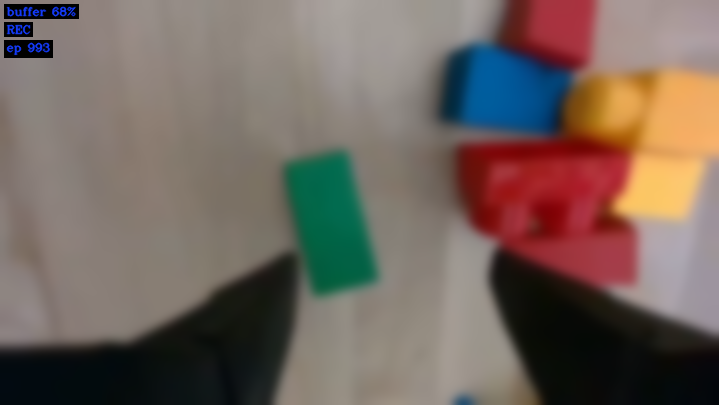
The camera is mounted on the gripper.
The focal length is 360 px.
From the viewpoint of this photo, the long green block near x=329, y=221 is 15.2 centimeters away.
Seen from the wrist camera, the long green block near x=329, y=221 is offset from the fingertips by 2.3 centimeters left.
